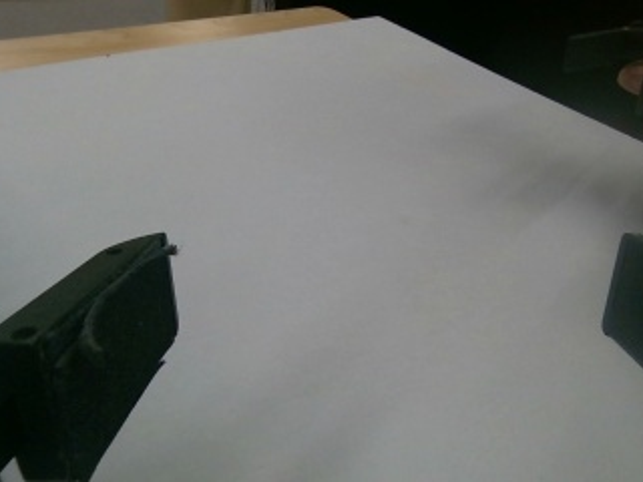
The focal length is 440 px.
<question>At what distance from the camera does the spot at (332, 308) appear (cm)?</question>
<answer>The depth is 23.2cm.</answer>
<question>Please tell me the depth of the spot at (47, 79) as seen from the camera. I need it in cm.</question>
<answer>It's about 34.3cm away.</answer>
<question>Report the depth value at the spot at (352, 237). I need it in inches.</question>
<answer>It's roughly 10.9in from the lens.</answer>
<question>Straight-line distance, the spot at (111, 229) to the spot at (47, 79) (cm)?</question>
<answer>~18.2cm</answer>
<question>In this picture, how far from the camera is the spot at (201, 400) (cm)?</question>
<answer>Its depth is about 18.3cm.</answer>
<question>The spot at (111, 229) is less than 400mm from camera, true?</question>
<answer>yes</answer>
